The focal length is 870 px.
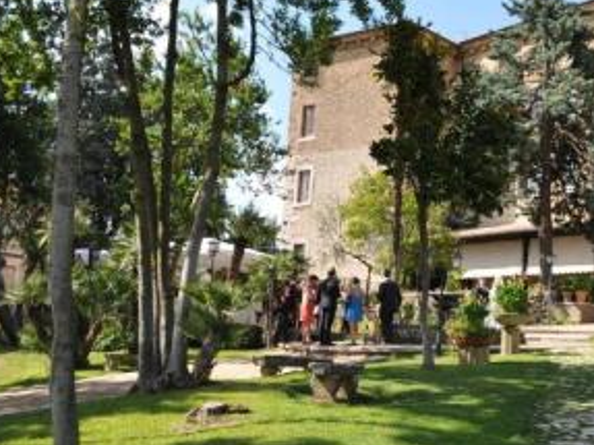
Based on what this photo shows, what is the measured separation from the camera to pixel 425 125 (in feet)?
48.6

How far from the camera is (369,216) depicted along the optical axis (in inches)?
1379

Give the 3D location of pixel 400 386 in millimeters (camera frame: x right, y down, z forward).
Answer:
(1502, 2364, 12378)

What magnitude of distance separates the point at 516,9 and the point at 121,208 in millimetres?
18889

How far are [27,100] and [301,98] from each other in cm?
2148

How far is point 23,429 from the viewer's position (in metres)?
10.9

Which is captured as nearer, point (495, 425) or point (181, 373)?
point (495, 425)

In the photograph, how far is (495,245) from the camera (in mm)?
37362

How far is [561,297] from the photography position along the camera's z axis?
2782 centimetres

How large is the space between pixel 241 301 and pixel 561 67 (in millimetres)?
18505

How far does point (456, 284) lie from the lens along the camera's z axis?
109 feet

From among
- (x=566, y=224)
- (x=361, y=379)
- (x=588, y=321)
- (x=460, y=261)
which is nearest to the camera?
(x=361, y=379)

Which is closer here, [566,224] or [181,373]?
[181,373]

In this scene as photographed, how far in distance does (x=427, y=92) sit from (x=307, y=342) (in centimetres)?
664

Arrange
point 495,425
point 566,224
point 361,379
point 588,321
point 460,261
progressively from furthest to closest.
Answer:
point 460,261
point 566,224
point 588,321
point 361,379
point 495,425

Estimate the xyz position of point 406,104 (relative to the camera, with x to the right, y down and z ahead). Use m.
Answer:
(1.93, -2.05, 15.10)

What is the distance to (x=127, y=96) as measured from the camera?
46.3 feet

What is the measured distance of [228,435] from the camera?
8990 mm

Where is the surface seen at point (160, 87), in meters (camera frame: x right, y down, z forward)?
(-3.30, -3.28, 21.74)

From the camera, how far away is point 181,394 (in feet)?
42.5

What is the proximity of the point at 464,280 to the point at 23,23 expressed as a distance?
26.6 metres

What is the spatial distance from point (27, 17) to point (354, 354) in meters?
8.92
